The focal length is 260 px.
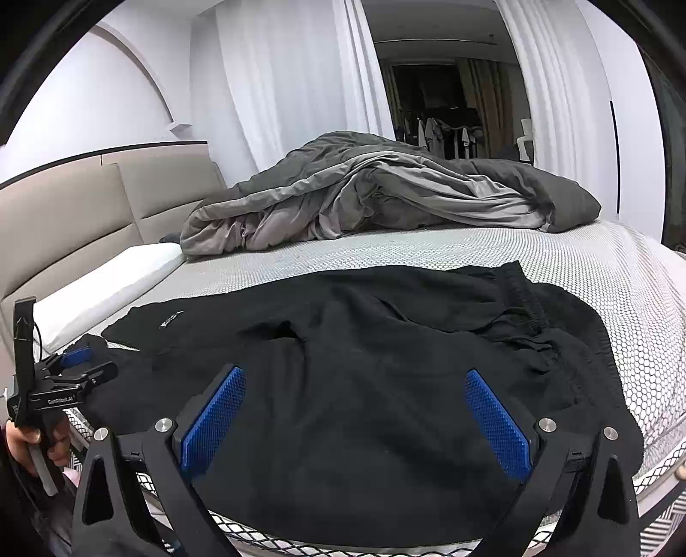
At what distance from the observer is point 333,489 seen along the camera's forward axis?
0.409 feet

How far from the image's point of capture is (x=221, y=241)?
2.749 feet

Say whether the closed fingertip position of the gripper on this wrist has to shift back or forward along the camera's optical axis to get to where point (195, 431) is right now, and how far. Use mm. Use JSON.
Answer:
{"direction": "back", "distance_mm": 65}

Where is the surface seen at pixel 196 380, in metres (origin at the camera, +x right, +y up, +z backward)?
(-0.181, -0.105, -0.259)

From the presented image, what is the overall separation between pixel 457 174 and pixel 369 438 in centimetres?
76.6

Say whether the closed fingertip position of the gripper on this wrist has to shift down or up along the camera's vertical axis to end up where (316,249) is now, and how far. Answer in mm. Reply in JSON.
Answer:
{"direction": "up", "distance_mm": 156}

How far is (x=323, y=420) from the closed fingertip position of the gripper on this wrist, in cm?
8.2

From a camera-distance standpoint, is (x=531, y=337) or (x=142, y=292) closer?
(x=531, y=337)

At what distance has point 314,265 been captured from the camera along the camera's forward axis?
61.2 cm

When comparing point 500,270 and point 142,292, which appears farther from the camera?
point 142,292

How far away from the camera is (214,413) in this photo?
3.06 inches

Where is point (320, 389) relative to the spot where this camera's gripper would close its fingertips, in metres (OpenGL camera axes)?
(-0.027, -0.046, -0.081)

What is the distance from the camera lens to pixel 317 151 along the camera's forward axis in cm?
76.2

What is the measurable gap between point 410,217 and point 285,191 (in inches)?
15.54

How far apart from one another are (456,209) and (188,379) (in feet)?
2.518

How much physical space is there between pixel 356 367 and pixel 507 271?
28.1cm

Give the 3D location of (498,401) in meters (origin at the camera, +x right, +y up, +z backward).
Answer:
(0.054, -0.040, -0.079)

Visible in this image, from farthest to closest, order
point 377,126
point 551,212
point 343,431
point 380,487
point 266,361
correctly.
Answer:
point 377,126 → point 551,212 → point 266,361 → point 343,431 → point 380,487

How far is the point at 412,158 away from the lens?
2.222 feet

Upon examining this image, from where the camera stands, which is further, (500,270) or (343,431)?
(500,270)

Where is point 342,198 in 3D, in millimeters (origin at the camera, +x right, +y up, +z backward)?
(-25, 282, -771)

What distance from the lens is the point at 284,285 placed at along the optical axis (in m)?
0.473

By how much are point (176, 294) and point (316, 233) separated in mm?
480

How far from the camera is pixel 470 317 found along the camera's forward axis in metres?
0.291

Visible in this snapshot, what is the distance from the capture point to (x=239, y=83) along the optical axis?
5.701ft

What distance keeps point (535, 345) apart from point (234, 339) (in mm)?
357

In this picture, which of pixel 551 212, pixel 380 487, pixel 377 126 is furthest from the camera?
pixel 377 126
